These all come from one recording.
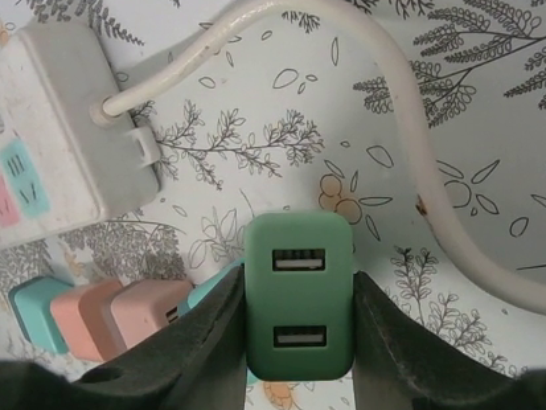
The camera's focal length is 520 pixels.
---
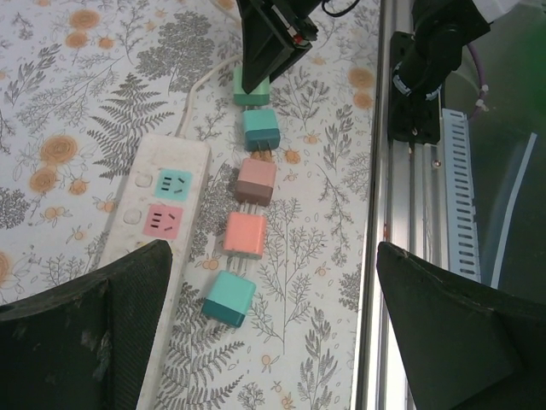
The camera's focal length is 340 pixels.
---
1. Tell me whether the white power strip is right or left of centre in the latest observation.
left
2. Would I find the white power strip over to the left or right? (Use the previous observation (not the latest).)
left
